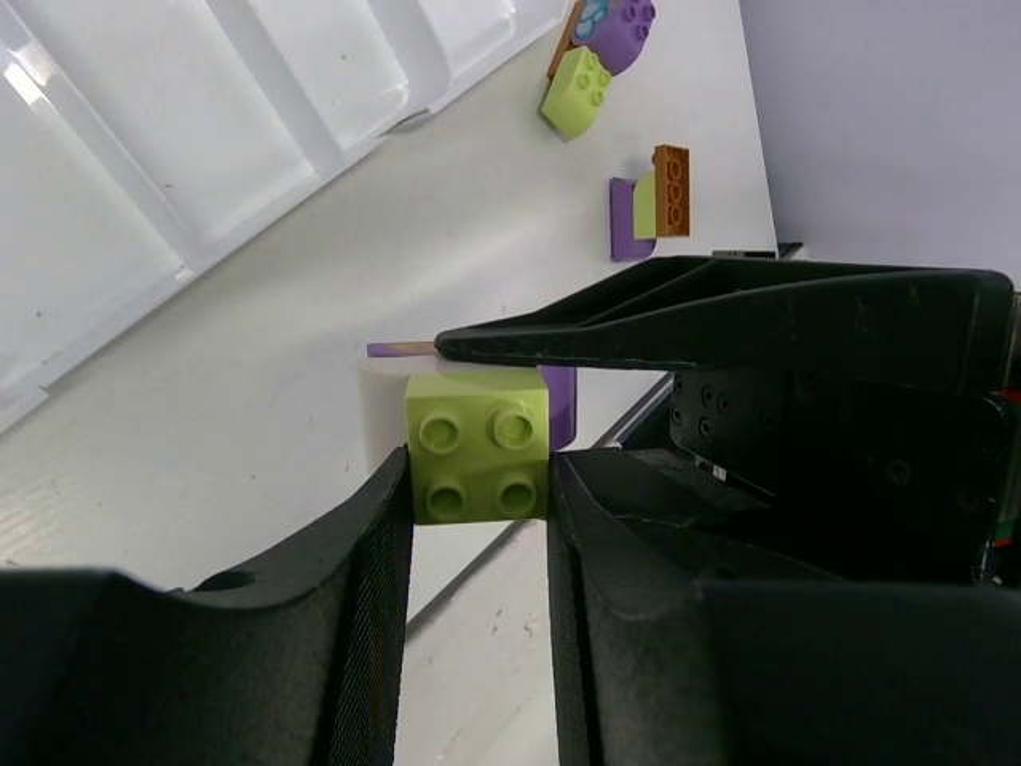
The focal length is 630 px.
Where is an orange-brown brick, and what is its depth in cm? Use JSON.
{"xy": [672, 187], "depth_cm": 44.2}
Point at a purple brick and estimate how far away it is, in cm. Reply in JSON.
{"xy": [621, 26], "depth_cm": 39.7}
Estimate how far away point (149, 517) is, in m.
0.28
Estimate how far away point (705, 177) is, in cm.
57.0
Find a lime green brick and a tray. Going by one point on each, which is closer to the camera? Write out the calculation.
Lime green brick: at (476, 446), depth ≈ 13.7 cm
Tray: at (240, 144), depth ≈ 28.4 cm
Compare the depths: 13.7 < 28.4
Closer to the camera: lime green brick
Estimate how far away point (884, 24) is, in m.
0.55
